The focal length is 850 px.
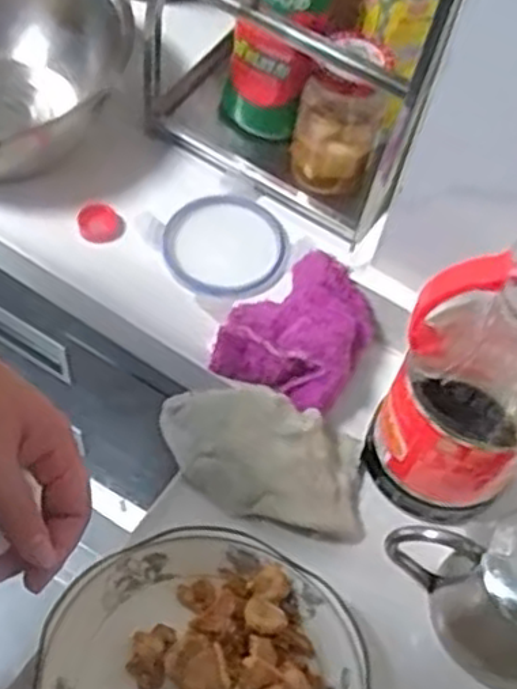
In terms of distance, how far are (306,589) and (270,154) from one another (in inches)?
16.15

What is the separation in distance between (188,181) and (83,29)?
16.8 cm

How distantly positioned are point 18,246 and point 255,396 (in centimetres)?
25.4

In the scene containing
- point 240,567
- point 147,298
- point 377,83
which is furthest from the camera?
point 147,298

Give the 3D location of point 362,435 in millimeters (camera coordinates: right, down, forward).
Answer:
(75, 68, 629)

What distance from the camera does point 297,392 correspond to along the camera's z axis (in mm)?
614

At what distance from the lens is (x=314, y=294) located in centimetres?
64.0

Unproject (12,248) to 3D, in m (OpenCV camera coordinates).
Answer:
(-0.203, -0.078, 0.701)

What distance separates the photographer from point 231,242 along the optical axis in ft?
2.442

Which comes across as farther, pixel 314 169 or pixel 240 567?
pixel 314 169

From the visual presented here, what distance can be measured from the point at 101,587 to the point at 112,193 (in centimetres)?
34.9

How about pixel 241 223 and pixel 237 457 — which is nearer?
pixel 237 457

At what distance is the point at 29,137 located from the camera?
691mm

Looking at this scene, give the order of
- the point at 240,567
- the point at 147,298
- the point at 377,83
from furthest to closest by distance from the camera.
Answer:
the point at 147,298, the point at 377,83, the point at 240,567

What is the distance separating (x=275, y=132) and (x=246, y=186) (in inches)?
2.47

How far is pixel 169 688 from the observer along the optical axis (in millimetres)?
507

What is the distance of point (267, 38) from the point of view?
2.287 feet

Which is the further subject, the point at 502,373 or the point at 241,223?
the point at 241,223

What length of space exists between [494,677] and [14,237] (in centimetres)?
49.2

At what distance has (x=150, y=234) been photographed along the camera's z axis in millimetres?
719

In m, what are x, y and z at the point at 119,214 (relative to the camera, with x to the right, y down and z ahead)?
(-0.119, -0.107, 0.728)

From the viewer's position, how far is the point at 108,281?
69.2 cm

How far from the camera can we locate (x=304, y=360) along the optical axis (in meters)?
0.610
